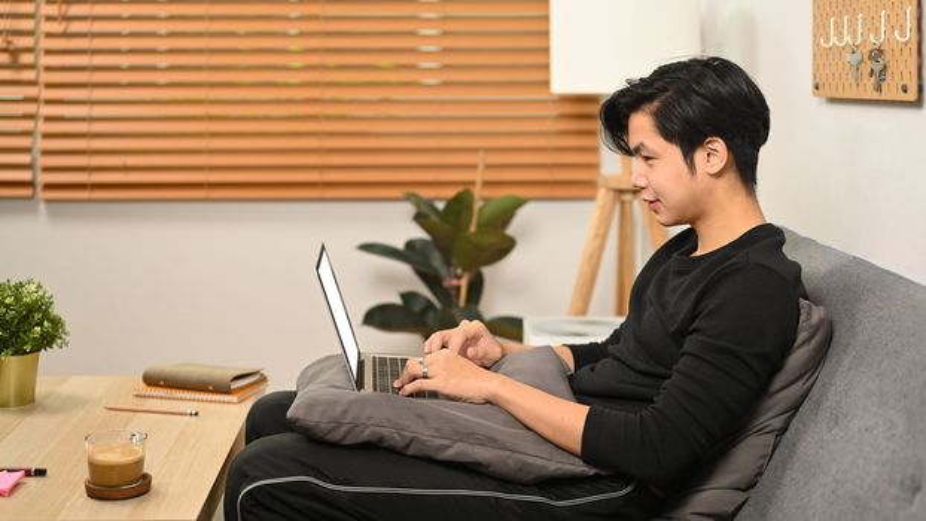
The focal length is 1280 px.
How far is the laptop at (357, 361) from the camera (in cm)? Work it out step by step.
Edge pixels: (315, 265), (398, 378)
Physical size across the line of sight ≈ 27.8 cm
Apparent size = √((398 - 315)² + (378 - 265)²) = 140 px
Depth = focal length × physical size / apparent size = 1280 × 27.8 / 140 = 254.2 cm
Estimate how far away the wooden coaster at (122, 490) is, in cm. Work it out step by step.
Edge pixels: (85, 492), (152, 484)
Physical size across the line of sight ≈ 10.2 cm
Apparent size = √((152 - 85)² + (492 - 484)²) = 67 px
Depth = focal length × physical size / apparent size = 1280 × 10.2 / 67 = 194.9 cm
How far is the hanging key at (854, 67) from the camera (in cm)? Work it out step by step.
Edge pixels: (853, 46), (857, 82)
Physical size across the line of sight ≈ 7.1 cm
Apparent size = √((857 - 853)² + (82 - 46)²) = 36 px
Depth = focal length × physical size / apparent size = 1280 × 7.1 / 36 = 252.4 cm
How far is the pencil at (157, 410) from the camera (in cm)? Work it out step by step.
Edge pixels: (104, 408), (199, 413)
Physical size across the line of sight ≈ 19.2 cm
Apparent size = √((199 - 104)² + (413 - 408)²) = 95 px
Depth = focal length × physical size / apparent size = 1280 × 19.2 / 95 = 258.7 cm
